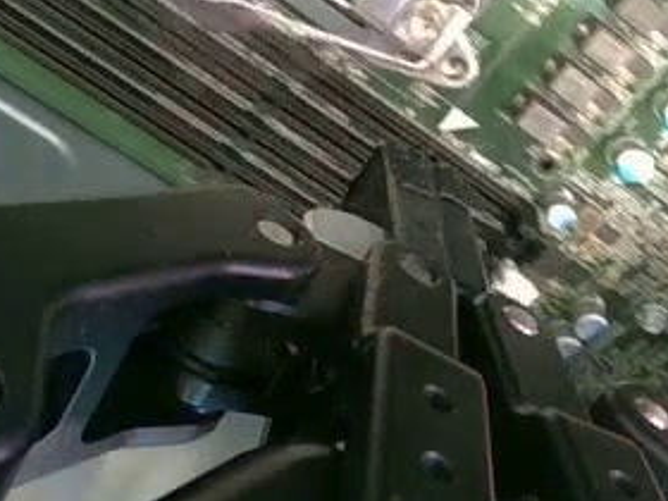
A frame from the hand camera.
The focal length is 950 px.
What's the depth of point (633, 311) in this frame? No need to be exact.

It's 24 cm away.

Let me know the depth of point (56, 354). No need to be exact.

It's about 9 cm away.

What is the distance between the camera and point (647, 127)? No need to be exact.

The camera is 21 cm from point (647, 127).

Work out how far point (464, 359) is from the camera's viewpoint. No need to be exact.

Approximately 12 cm.

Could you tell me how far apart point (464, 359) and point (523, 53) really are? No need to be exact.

It comes to 11 cm.

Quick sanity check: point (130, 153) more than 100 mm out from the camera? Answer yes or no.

yes

